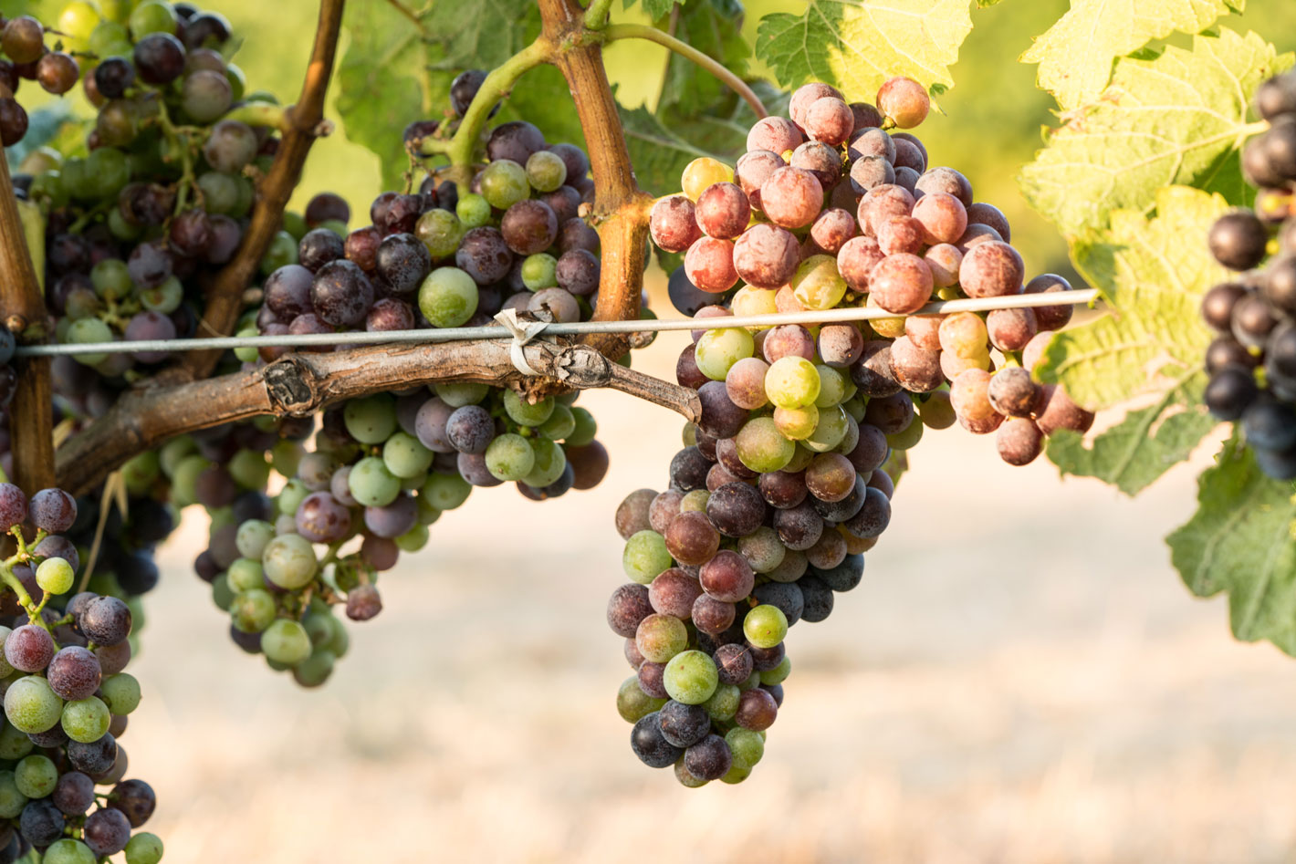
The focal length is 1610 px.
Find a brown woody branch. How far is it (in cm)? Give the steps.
Location: (339, 386)
Edges: (58, 453), (691, 391)
Size in the image = sqrt((691 - 58)^2 + (453 - 391)^2) = 636 px
Real size: about 18.6 cm
Distance from the camera = focal length * real size / size in the image = 1610 * 18.6 / 636 = 47.1 cm
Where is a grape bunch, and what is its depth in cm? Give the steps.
Location: (872, 256)
Edges: (690, 167), (1090, 420)
Size in the image = sqrt((1090 - 690)^2 + (420 - 167)^2) = 473 px
Real size: about 12.0 cm
Distance from the camera = focal length * real size / size in the image = 1610 * 12.0 / 473 = 40.8 cm
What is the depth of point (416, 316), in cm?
47.8
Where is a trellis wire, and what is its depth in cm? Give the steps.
Location: (560, 327)
Edges: (15, 351), (1097, 296)
Size in the image = sqrt((1097 - 15)^2 + (351 - 296)^2) = 1083 px
Real size: about 27.6 cm
Distance from the camera = focal length * real size / size in the image = 1610 * 27.6 / 1083 = 41.0 cm
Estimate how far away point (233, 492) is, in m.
0.594
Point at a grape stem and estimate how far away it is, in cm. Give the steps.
Location: (688, 56)
Edges: (608, 25), (768, 111)
Size in the image = sqrt((768 - 608)^2 + (111 - 25)^2) = 182 px
Real size: about 5.3 cm
Distance from the camera = focal length * real size / size in the image = 1610 * 5.3 / 182 = 46.9 cm
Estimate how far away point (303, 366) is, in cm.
47.0
